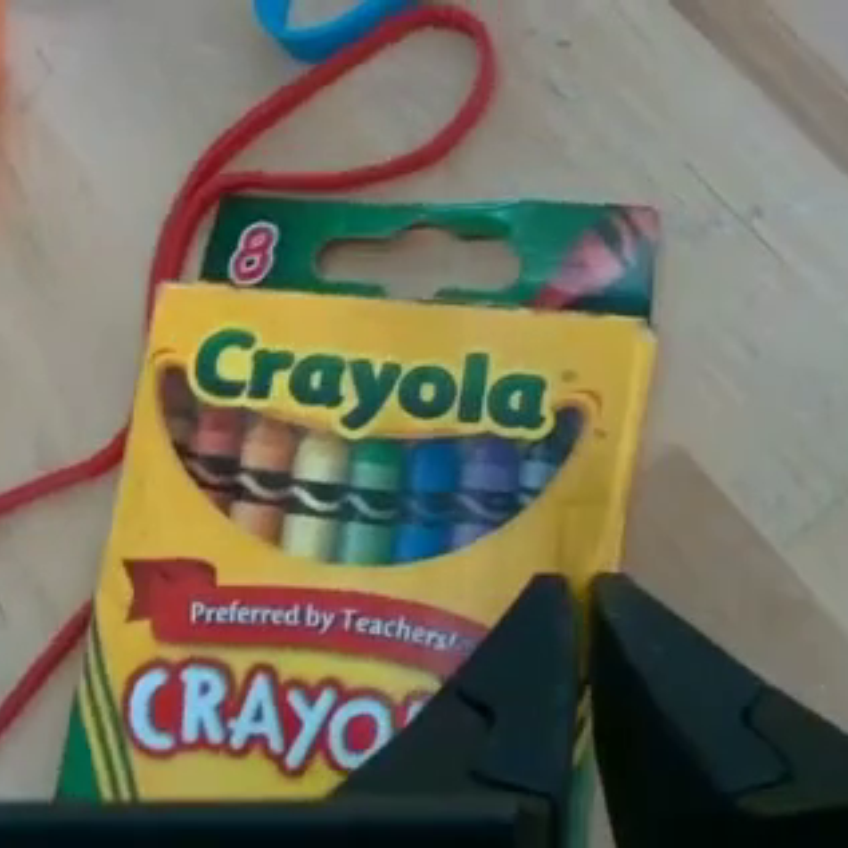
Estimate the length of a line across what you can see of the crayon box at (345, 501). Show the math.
Physical span: about 7.1 cm
Edges: (124, 462), (616, 550)
Span in pixels = sqrt((616 - 124)^2 + (550 - 462)^2) = 500 px
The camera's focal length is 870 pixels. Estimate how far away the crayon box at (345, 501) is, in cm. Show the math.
Distance from the camera = focal length * physical span / span in pixels = 870 * 7.1 / 500 = 12.4 cm
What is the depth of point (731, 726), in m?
0.07
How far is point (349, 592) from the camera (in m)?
0.12
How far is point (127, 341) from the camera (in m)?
0.14
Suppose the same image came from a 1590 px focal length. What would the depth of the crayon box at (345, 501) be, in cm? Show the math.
Distance from the camera = focal length * physical span / span in pixels = 1590 * 7.1 / 500 = 22.6 cm
